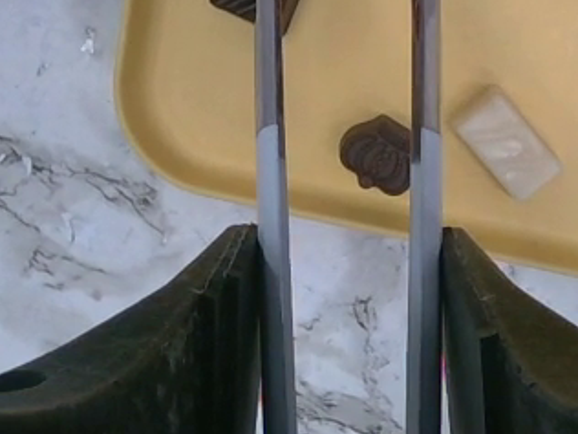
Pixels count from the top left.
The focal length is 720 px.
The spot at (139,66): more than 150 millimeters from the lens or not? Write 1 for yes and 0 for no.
1
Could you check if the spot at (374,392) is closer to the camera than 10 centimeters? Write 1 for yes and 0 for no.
0
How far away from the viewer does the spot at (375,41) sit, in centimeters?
23.4 centimeters.
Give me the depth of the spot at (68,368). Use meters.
0.084 meters.
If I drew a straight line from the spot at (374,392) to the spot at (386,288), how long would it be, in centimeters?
4.3 centimeters.
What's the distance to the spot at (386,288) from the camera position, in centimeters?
26.3 centimeters.
